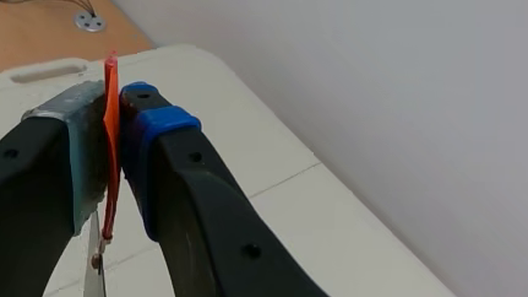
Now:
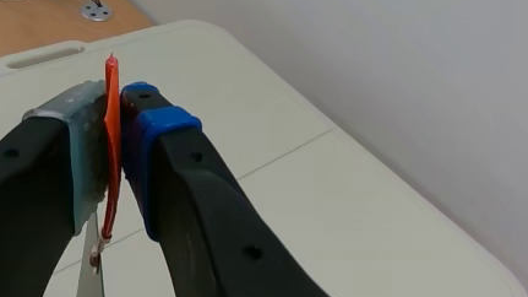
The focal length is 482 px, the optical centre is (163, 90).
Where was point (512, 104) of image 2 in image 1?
[482, 154]
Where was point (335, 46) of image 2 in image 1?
[322, 81]
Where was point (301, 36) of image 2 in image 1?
[291, 68]
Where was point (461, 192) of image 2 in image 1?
[428, 229]
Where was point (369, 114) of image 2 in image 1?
[349, 149]
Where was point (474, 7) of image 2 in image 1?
[455, 62]
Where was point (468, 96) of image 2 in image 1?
[443, 142]
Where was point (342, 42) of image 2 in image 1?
[329, 79]
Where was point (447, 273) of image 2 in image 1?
out of view
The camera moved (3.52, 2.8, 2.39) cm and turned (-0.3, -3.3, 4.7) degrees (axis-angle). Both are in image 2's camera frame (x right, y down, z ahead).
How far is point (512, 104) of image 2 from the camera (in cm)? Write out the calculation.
Same point in image 1: (482, 154)
Lens distortion: too large to triangulate
Depth by eye ≈ 56.4 cm
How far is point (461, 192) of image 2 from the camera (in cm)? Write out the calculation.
Same point in image 1: (428, 229)
Lens distortion: small
Corrected for the turn = (428, 229) rotated by (0.3, 3.3, -4.7) degrees = (476, 207)
Shift in x = 476 - 461 = 15 px
Pixels from centre = 476 - 163 = 313 px
Depth = (focal length · move right - pixels from centre · move ahead) / shift = (482 · 3.52 - 313 · 2.39) / 15 = (1696.64 - 748.07) / 15 = 948.57 / 15 = 63.2 cm
